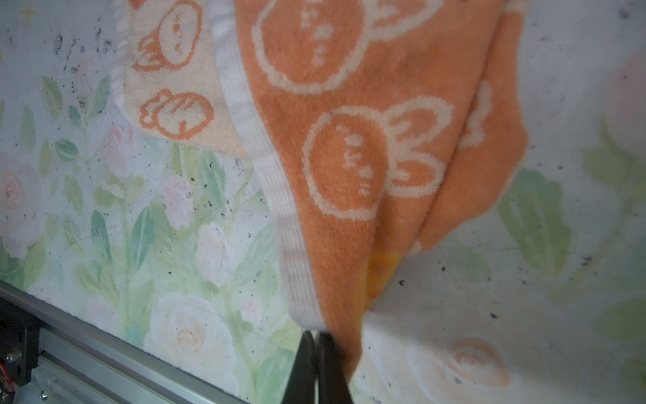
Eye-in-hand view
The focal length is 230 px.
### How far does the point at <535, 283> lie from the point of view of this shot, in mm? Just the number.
114

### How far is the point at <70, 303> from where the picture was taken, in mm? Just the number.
227

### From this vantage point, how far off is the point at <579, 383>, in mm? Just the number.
110

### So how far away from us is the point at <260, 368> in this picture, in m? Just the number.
0.163

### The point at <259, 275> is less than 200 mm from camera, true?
yes

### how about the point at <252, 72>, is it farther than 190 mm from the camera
no

